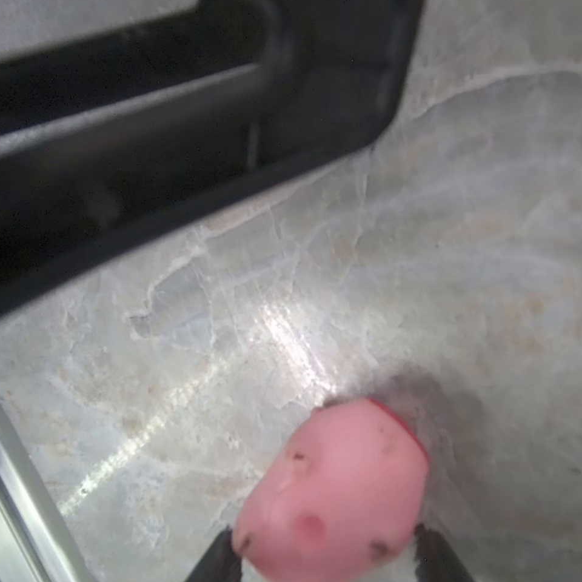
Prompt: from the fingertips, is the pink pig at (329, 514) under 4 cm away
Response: yes

